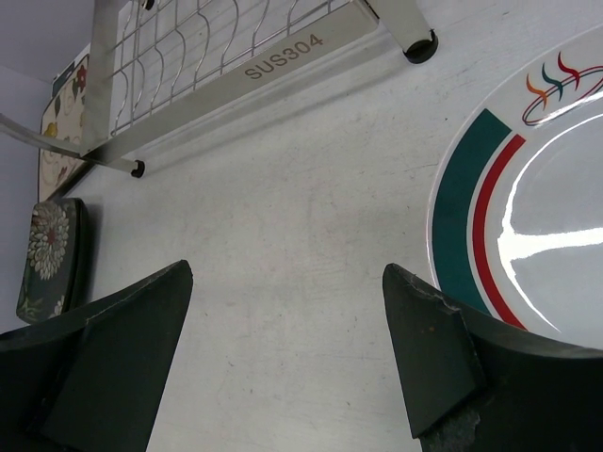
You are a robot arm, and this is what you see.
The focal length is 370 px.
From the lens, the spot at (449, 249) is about 21.0 centimeters away.
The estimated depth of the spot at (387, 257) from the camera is 25.3 centimeters.
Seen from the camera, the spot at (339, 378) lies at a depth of 26.3 centimeters.
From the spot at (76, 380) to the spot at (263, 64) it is 23.6 centimeters.
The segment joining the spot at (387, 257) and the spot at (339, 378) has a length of 9.3 centimeters.
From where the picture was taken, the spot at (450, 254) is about 20.9 centimeters away.
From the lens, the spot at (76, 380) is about 7.5 centimeters away.
